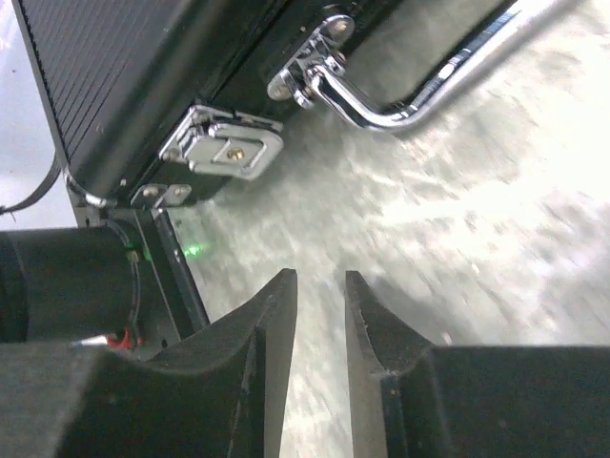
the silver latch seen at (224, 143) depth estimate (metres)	0.146
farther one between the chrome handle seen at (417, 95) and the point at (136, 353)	point at (136, 353)
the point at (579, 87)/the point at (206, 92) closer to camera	point at (579, 87)
